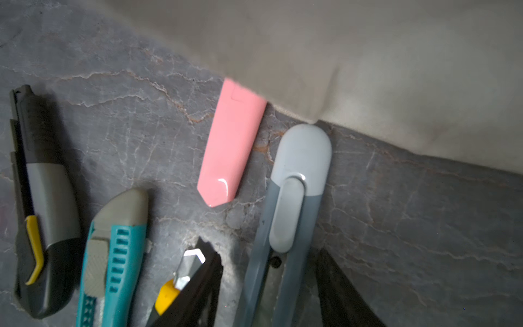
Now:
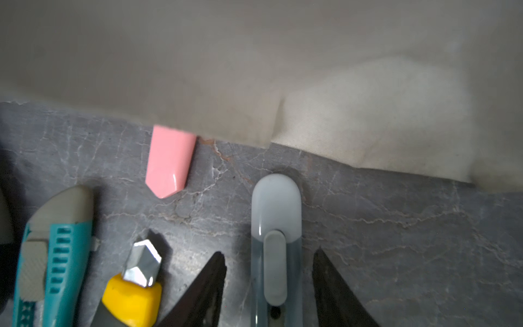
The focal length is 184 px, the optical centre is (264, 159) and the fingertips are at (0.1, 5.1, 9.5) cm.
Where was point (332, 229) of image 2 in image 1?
[407, 261]
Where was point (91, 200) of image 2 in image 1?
[146, 203]
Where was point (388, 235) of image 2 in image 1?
[485, 277]
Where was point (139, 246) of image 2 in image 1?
[190, 256]
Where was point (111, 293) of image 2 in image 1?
[164, 301]
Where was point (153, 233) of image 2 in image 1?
[202, 241]
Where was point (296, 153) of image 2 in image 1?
[362, 166]
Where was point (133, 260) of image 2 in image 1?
[184, 269]
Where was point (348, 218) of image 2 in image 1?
[428, 249]
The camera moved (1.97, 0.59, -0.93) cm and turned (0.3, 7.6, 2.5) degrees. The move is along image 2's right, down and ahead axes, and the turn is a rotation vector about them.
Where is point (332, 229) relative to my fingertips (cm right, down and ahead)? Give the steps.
In image 1: (407, 261)
Lens distortion: small
Without the rotation = (407, 261) rotated by (-0.3, -7.6, -2.5) degrees = (375, 248)
Parallax in x = 375 - 332 = 43 px
Pixels from centre = 375 - 264 = 111 px
Depth = (focal length · move right - pixels from centre · move ahead) / parallax = (184 · 1.97 - 111 · (-0.93)) / 43 = (362.48 - (-103.23)) / 43 = 465.71 / 43 = 10.8 cm
Right of the camera ≈ 4.0 cm
Down from the camera ≈ 3.9 cm
From the fingertips = (right, down, depth) - fingertips = (4.0, 3.9, 10.8) - (0.1, 5.1, 9.5) = (3.9, -1.2, 1.3) cm
Would closing now pinch that exact spot? no
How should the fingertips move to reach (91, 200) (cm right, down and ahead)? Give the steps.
In image 1: (146, 203)
Lens distortion: small
Without the rotation = (146, 203) rotated by (-0.3, -7.6, -2.5) degrees = (110, 215)
Parallax in x = 110 - 91 = 19 px
Pixels from centre = 110 - 264 = -154 px
Depth = (focal length · move right - pixels from centre · move ahead) / parallax = (184 · 1.97 - (-154) · (-0.93)) / 19 = (362.48 - 143.22) / 19 = 219.26 / 19 = 11.5 cm
Right of the camera ≈ -10.8 cm
Down from the camera ≈ 2.4 cm
From the fingertips = (right, down, depth) - fingertips = (-10.8, 2.4, 11.5) - (0.1, 5.1, 9.5) = (-10.9, -2.7, 2.0) cm
Would closing now pinch that exact spot? no
